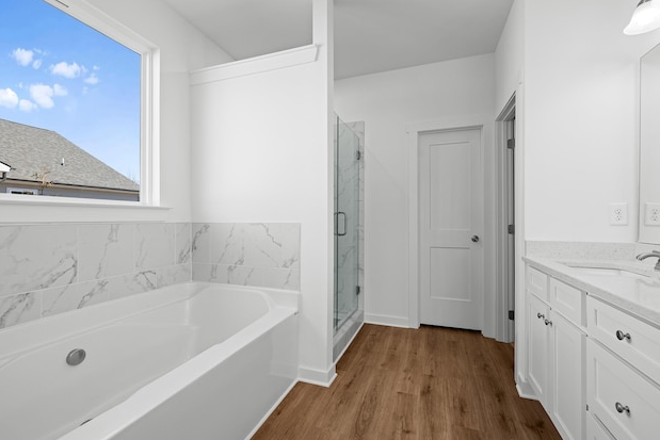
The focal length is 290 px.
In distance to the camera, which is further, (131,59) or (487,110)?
(487,110)

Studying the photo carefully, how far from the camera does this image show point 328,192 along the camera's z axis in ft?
6.60

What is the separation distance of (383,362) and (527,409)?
939 mm

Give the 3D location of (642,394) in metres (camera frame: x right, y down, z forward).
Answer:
(0.91, 0.51, 0.86)

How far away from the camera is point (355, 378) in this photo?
207cm

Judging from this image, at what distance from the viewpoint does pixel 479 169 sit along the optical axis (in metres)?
2.87

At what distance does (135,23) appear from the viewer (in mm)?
1974

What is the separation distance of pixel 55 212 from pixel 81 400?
3.15ft

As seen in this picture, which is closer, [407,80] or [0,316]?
[0,316]

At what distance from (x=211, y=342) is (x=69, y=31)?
212 centimetres

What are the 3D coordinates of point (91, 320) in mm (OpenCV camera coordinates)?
(-1362, 572, 1666)

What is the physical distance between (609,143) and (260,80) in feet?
7.31

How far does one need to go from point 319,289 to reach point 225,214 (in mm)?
947

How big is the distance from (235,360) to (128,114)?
183 centimetres

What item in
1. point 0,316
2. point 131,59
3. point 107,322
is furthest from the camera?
point 131,59

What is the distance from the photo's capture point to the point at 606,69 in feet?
5.46

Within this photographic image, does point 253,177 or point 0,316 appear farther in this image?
point 253,177

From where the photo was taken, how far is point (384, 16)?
2326 millimetres

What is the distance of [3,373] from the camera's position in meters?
1.23

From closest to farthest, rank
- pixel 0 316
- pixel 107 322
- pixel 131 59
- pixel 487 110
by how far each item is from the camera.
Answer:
pixel 0 316, pixel 107 322, pixel 131 59, pixel 487 110

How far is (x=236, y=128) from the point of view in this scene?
225 cm

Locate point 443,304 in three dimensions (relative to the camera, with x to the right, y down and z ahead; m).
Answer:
(1.16, 0.87, 3.02)

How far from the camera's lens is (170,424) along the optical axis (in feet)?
3.35
